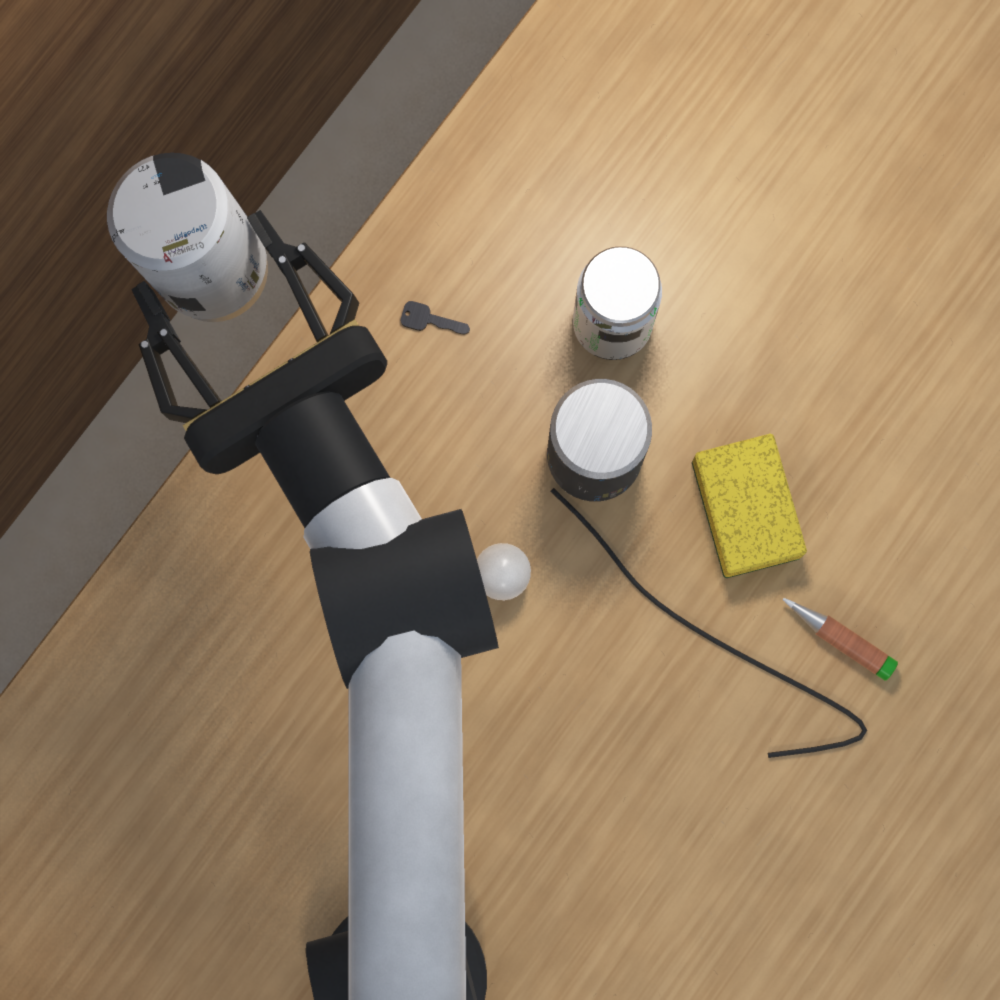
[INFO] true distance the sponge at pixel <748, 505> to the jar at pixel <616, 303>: 0.2 meters.
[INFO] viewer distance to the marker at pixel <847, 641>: 1.6 meters.
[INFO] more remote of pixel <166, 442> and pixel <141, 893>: Pixel <166, 442>.
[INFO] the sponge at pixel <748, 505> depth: 1.6 meters.
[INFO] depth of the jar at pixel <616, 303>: 1.5 meters.
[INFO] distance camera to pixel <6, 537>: 2.3 meters.
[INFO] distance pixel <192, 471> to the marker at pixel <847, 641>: 0.5 meters.
